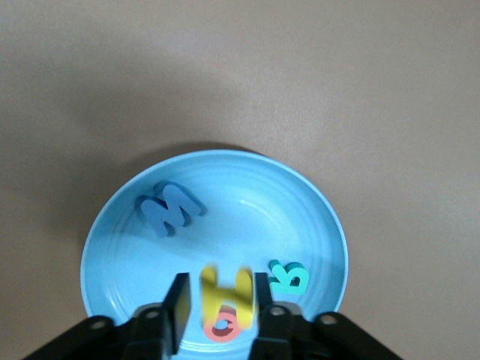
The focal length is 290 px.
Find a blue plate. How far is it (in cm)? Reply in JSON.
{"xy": [264, 214], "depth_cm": 22.9}
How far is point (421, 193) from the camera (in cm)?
24.8
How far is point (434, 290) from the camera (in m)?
0.27
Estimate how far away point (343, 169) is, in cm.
23.4
